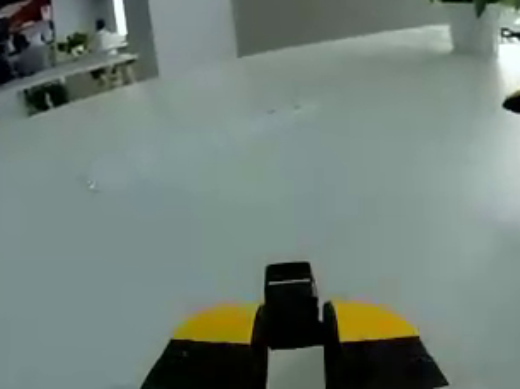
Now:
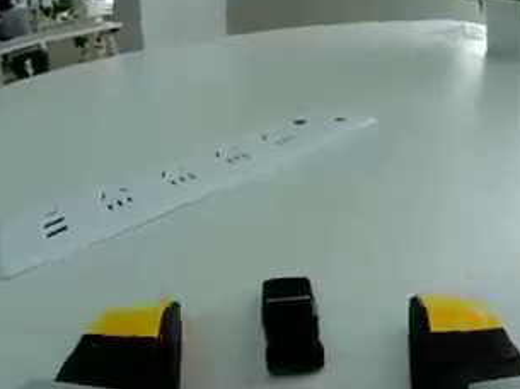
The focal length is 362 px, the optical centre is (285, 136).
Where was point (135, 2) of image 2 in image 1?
[148, 33]
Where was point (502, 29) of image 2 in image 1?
[461, 30]
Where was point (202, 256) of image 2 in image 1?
[208, 172]
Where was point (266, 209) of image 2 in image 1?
[244, 152]
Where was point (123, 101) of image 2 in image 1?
[155, 111]
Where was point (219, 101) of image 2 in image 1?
[222, 105]
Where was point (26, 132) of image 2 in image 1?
[88, 134]
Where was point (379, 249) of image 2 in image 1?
[298, 163]
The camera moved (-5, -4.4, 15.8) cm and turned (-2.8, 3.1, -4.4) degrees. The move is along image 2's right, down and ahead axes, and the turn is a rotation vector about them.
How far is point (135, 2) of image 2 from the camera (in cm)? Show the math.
In image 1: (148, 33)
Lens distortion: too large to triangulate
Estimated depth ~ 201.5 cm
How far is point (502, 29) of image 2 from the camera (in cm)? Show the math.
In image 1: (461, 30)
Lens distortion: too large to triangulate
Estimated depth ~ 65.9 cm
